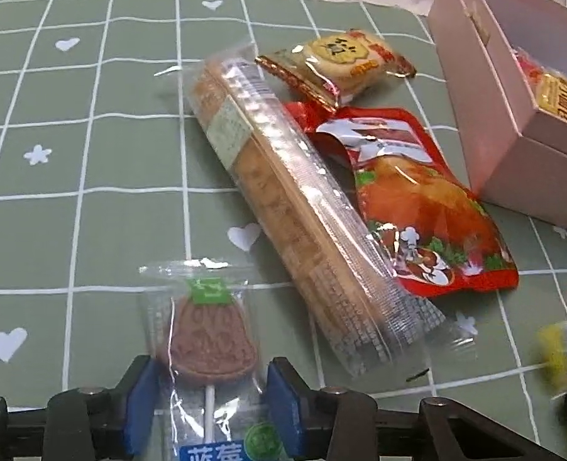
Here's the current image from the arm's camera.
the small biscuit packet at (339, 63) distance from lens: 257 millimetres.
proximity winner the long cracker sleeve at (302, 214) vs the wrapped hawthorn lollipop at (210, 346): The wrapped hawthorn lollipop.
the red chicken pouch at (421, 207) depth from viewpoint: 206 millimetres.
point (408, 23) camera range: 354 millimetres.
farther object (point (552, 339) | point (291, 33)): Point (291, 33).
